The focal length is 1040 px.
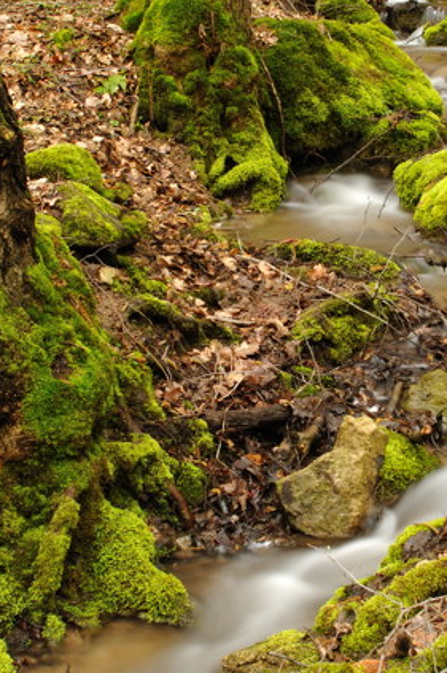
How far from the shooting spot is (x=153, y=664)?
4.59 meters

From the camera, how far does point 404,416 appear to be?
6.27 metres

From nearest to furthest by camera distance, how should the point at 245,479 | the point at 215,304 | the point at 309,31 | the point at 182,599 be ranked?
1. the point at 182,599
2. the point at 245,479
3. the point at 215,304
4. the point at 309,31

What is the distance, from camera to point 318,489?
221 inches

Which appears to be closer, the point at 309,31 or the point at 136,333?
the point at 136,333

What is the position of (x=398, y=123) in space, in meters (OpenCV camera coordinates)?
(1.75, -2.13, 10.23)

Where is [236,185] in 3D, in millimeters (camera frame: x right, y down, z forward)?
(110, -1296, 8860)

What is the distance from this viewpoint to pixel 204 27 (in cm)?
903

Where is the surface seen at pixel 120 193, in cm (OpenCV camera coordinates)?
(-77, -107, 777)

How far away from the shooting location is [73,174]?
7.39 metres

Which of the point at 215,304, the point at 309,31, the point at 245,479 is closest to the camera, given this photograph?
the point at 245,479

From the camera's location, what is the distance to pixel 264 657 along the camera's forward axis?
4.34 m

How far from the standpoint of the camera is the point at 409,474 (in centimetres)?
580

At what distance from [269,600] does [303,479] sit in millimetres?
762

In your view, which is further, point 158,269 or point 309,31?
point 309,31

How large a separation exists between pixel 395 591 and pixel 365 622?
0.67 feet

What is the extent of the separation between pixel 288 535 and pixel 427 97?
664 cm

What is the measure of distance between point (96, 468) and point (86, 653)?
83 cm

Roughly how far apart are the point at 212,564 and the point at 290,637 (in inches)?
33.6

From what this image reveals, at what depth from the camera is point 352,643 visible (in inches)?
166

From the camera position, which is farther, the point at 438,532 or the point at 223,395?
the point at 223,395

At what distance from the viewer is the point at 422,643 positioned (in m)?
3.84

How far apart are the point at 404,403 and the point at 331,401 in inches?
17.7
